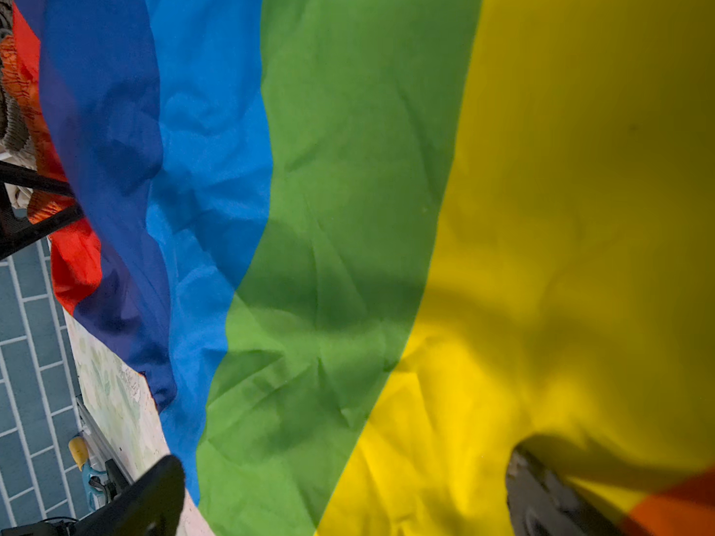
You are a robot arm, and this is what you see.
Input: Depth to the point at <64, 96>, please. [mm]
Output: 191 mm
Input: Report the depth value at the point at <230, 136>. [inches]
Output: 4.9 in
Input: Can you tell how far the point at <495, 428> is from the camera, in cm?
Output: 9.5 cm
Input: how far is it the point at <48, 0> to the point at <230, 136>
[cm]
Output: 16.4 cm
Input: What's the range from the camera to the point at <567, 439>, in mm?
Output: 85 mm
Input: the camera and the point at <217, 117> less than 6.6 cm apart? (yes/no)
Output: no
